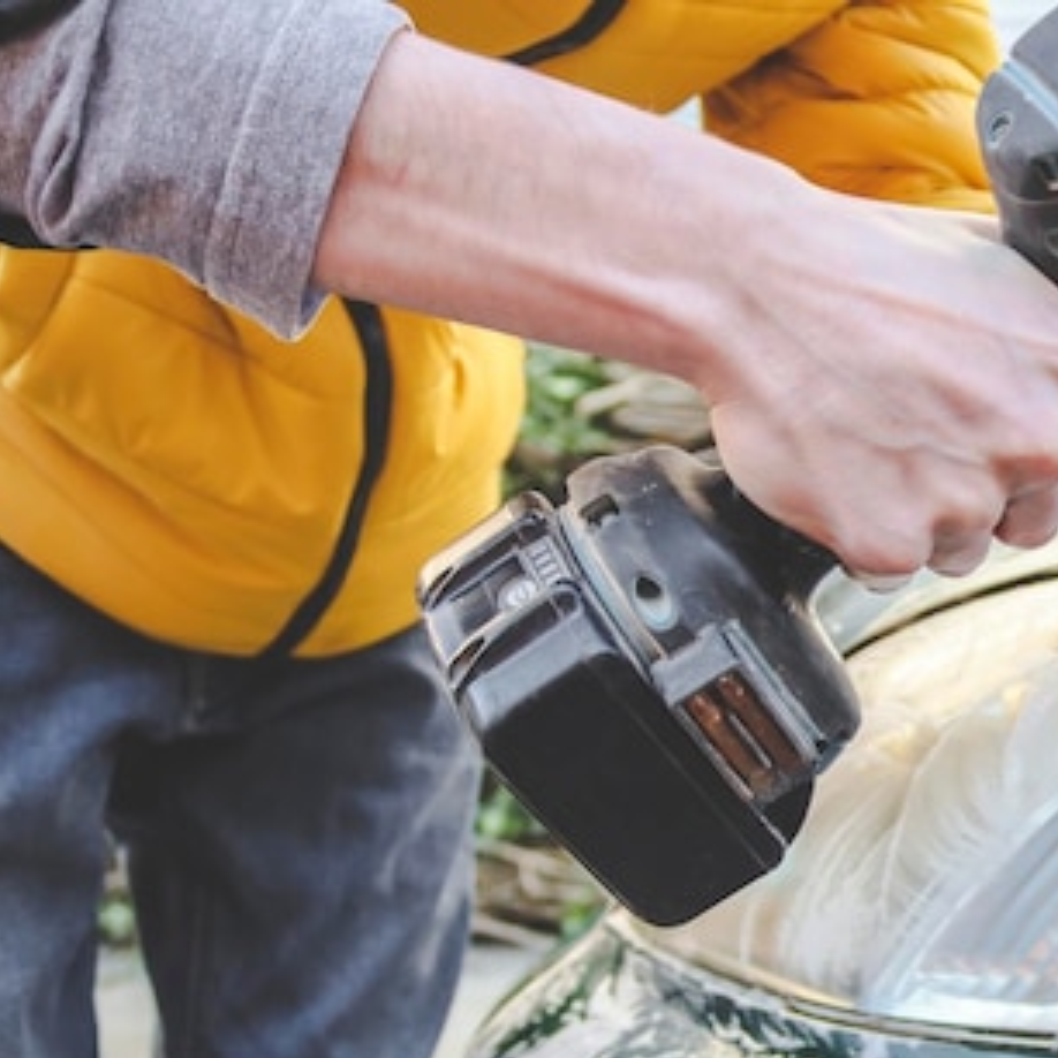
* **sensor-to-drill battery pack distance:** 38.8 inches
